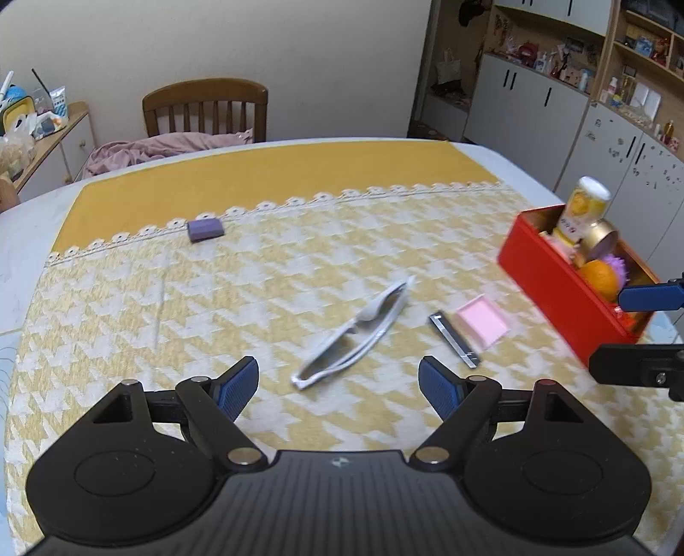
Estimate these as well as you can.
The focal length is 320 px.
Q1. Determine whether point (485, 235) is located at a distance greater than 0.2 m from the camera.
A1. Yes.

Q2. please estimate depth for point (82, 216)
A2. 32.3 cm.

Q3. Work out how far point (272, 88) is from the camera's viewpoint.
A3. 97.7 cm.

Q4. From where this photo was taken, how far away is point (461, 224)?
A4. 37.5 cm.

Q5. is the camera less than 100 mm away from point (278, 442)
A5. No.

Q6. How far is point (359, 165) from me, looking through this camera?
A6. 45.1 cm.

